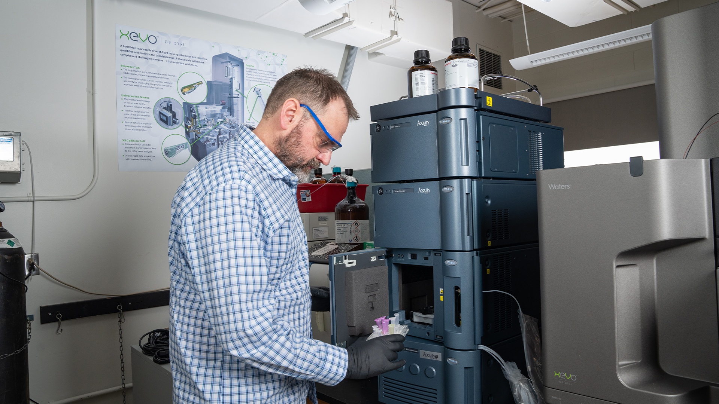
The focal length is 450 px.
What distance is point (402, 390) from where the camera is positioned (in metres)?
1.27

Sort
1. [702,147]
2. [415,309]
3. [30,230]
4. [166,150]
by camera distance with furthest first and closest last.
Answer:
[166,150]
[30,230]
[415,309]
[702,147]

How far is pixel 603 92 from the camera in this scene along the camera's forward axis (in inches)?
148

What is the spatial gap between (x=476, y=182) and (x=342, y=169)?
175cm

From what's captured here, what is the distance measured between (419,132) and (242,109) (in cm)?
151

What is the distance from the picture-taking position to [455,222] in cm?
117

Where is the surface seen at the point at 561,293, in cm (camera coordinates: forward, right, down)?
(83, 37, 17)

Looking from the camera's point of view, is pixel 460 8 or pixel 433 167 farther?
pixel 460 8

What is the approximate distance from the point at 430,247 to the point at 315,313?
841mm

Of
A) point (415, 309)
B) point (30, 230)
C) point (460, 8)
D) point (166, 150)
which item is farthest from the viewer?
point (460, 8)

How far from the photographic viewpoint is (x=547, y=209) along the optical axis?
2.79 feet

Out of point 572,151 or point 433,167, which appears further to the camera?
point 572,151

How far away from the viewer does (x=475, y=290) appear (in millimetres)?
1169

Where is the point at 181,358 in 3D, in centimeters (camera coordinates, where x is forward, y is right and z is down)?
(97, -38, 33)

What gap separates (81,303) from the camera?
194cm

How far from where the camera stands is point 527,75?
4.22 metres

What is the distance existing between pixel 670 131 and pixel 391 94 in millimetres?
2331

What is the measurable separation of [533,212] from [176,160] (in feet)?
5.57

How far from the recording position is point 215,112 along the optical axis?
238cm

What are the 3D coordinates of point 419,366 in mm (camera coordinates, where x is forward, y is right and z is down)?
(1236, 163, 447)

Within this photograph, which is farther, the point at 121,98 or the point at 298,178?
the point at 121,98

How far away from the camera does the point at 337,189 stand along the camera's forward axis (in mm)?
1916

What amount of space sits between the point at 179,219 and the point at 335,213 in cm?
96
